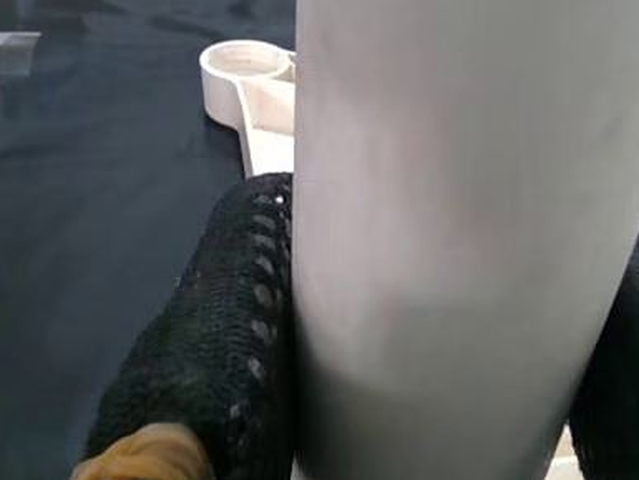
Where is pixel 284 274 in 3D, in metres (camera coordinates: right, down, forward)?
(-0.003, 0.004, 0.070)

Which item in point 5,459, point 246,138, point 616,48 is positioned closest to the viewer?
point 616,48

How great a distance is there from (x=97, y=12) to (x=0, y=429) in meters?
0.380

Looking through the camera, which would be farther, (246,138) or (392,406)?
(246,138)

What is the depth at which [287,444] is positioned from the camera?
6.6 centimetres

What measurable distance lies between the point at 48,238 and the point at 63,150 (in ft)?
0.252

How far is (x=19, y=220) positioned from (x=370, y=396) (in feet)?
1.047

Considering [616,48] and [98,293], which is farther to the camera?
[98,293]

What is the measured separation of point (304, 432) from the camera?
7.5cm

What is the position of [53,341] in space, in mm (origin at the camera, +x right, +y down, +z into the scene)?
(-109, 41, 287)

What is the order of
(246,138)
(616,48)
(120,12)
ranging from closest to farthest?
(616,48)
(246,138)
(120,12)

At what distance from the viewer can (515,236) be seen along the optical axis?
0.053m

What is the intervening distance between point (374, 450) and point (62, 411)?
223mm

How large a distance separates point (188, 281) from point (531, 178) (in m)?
0.035

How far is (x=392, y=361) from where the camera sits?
0.201 ft

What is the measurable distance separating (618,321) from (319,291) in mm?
30

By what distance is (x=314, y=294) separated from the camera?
0.209ft

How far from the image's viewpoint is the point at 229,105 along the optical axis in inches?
15.60

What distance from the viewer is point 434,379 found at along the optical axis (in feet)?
0.201

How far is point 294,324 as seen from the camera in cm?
7.0

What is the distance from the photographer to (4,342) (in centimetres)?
28.6

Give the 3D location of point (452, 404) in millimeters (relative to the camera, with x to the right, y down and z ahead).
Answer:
(12, 15, 63)

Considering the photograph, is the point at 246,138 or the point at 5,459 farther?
the point at 246,138
